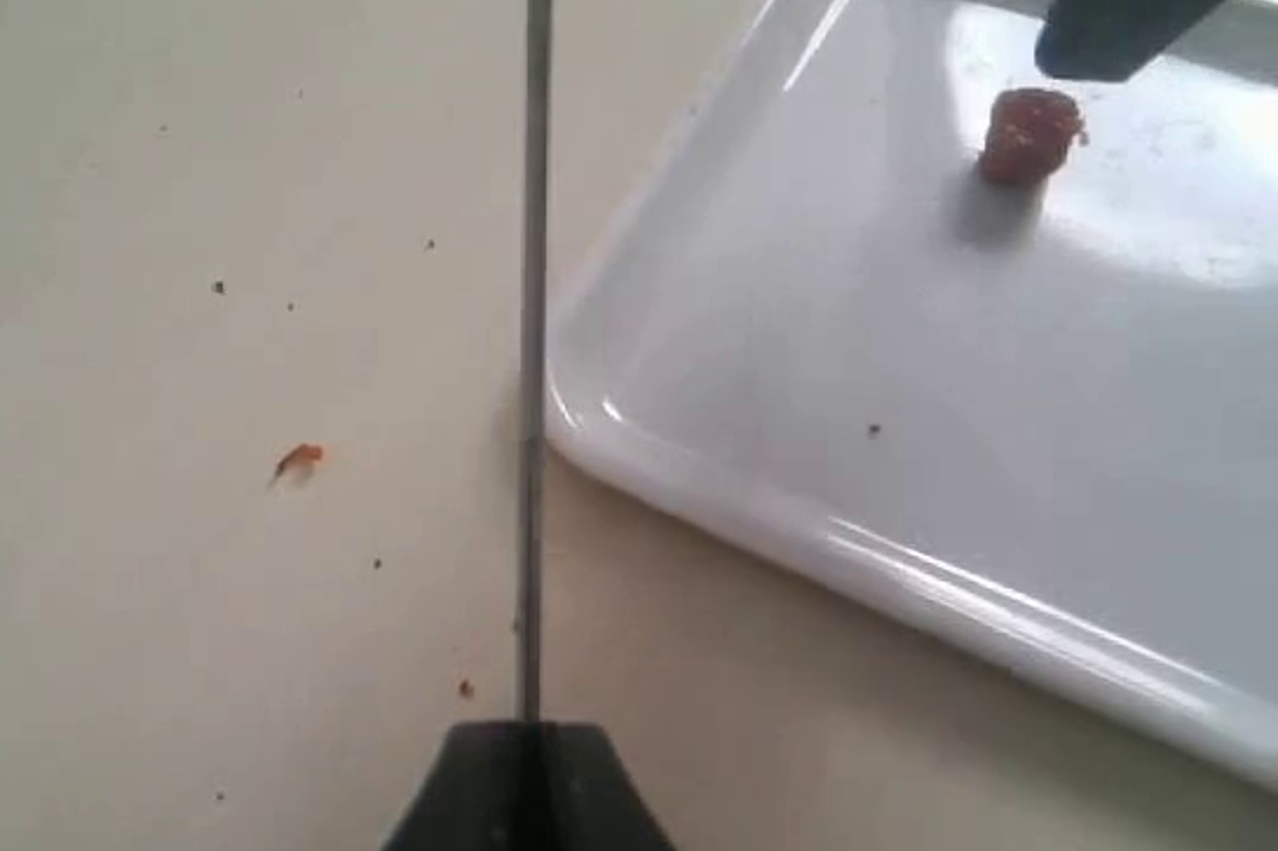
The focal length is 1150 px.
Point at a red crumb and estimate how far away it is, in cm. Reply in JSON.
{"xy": [1035, 120], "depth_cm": 26.9}
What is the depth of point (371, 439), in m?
0.264
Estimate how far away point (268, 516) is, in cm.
25.7
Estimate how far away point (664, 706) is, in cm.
22.9
